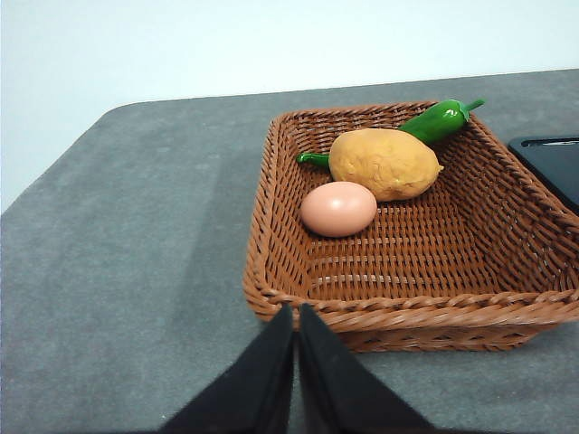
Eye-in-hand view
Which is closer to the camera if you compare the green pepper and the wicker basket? wicker basket
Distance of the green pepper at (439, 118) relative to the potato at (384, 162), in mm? 86
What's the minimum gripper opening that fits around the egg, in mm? 59
